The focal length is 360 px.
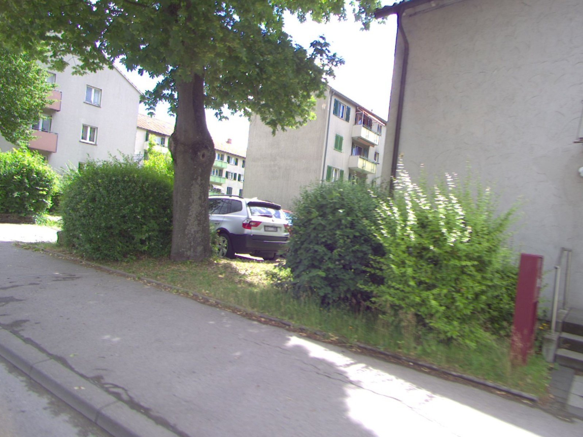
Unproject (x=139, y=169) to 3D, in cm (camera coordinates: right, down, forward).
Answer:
(-364, -112, 890)

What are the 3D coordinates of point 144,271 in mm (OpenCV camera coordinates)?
(-2733, 953, 6851)

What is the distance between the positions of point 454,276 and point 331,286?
1.88 m

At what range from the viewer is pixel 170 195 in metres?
8.31

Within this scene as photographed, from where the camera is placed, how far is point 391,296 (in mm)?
4541

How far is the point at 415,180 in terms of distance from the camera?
746 cm

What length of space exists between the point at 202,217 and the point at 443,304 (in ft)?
16.9

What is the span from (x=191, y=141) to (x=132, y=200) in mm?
1695

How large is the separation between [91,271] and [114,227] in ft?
3.18

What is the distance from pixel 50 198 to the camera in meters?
15.8

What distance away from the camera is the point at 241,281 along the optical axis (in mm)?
6835

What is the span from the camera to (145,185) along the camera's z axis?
7970 mm

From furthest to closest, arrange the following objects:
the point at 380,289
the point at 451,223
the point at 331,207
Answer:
the point at 331,207 → the point at 380,289 → the point at 451,223

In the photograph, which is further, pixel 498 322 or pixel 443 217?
pixel 498 322

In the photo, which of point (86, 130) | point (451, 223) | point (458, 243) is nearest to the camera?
point (458, 243)

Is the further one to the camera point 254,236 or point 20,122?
point 20,122

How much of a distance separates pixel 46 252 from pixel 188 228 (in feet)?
11.1

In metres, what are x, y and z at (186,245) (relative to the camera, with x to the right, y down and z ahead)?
(-2.14, 0.55, 7.51)

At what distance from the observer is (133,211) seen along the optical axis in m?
7.52

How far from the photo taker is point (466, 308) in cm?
407

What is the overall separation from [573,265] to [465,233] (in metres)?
2.90

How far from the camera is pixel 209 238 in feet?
26.6

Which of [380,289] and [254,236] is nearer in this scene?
[380,289]
